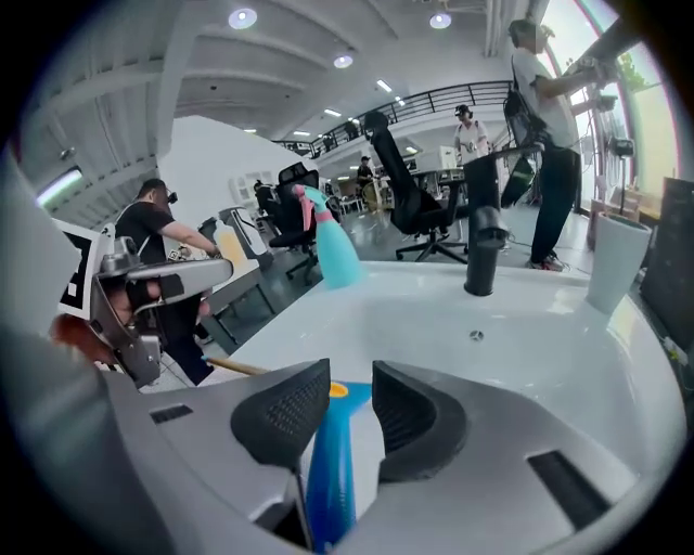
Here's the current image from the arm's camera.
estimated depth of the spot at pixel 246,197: 298 centimetres
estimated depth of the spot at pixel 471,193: 17 centimetres
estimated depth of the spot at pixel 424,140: 445 centimetres
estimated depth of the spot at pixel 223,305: 68 centimetres
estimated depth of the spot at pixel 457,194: 80 centimetres
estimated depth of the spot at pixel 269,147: 322 centimetres
